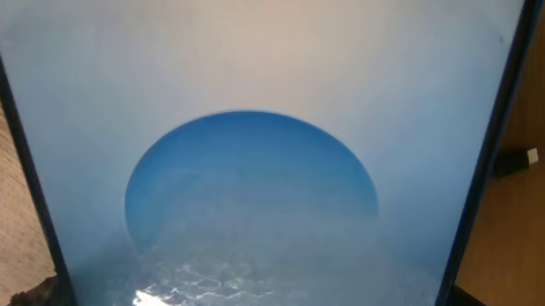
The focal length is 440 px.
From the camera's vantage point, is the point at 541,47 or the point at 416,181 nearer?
the point at 416,181

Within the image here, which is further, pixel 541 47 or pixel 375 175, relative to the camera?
pixel 541 47

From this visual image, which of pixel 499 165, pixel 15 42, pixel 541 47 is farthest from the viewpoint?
pixel 499 165

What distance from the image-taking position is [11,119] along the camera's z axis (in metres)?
0.07

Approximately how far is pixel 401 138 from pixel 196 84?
32 millimetres

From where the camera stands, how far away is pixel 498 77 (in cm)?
6.1

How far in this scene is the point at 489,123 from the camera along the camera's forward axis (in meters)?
0.07

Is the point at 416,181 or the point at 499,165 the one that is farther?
the point at 499,165

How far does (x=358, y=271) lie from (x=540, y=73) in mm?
177

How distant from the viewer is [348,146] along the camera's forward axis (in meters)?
0.07

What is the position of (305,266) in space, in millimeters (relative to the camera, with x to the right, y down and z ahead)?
(6, 20, 79)

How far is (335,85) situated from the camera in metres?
0.06

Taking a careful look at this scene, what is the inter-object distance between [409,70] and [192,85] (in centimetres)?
3.1

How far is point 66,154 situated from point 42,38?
1.8 cm

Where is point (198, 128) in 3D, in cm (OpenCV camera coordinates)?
(-1.1, -0.4, 6.6)

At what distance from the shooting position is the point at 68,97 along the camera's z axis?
0.06m

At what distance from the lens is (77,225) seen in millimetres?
76

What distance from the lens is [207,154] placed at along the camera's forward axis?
0.07 m

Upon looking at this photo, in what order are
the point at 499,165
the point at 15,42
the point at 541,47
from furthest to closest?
the point at 499,165
the point at 541,47
the point at 15,42

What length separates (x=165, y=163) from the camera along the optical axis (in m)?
0.07

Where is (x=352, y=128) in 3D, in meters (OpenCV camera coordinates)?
(0.012, -0.004, 0.066)

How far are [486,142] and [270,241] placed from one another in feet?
0.12
